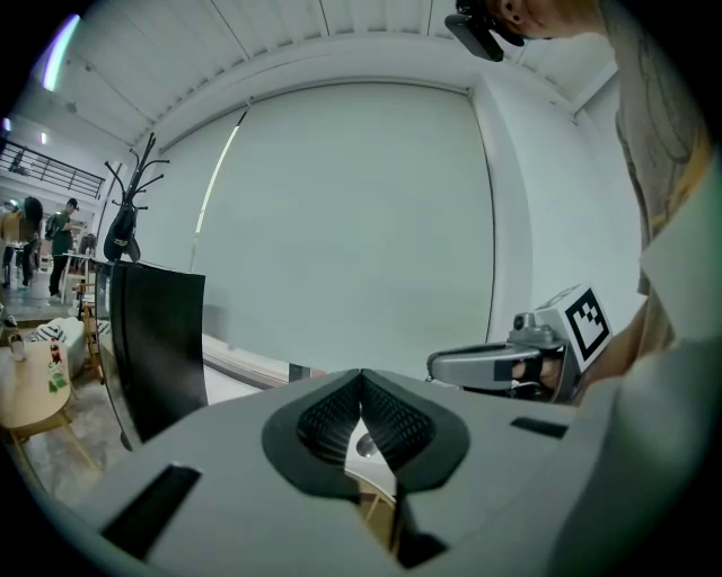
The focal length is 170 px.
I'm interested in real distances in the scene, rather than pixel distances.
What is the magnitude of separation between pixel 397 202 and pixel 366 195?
154mm

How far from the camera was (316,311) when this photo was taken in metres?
0.762

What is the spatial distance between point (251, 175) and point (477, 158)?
134.9cm

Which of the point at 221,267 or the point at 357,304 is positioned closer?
the point at 357,304

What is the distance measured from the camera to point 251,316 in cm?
79.8

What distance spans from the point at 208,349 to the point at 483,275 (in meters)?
1.968

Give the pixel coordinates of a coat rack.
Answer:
(123,220)

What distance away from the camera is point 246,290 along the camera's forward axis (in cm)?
80.6

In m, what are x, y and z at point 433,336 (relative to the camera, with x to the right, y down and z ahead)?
(0.323, 0.219, 0.709)

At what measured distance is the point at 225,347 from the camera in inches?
47.69

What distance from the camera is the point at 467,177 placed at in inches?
28.20

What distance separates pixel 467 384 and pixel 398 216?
2.440ft

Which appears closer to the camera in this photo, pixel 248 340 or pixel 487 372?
pixel 487 372

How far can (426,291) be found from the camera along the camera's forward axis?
719mm

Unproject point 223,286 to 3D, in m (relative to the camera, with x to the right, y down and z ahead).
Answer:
(-0.787, -0.003, 0.824)

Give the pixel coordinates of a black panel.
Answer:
(157, 337)

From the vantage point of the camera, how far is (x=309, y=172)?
2.603ft

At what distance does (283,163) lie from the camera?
2.673 feet

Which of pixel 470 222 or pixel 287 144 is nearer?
pixel 470 222
